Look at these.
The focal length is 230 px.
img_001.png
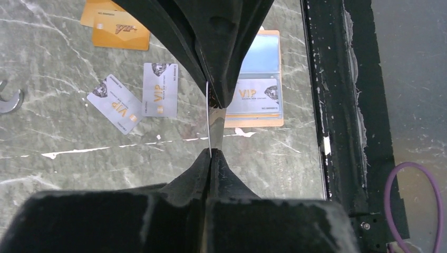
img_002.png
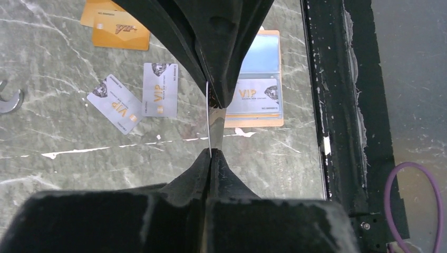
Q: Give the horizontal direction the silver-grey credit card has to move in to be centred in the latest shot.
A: Right.
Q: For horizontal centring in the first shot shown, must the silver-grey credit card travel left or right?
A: Right.
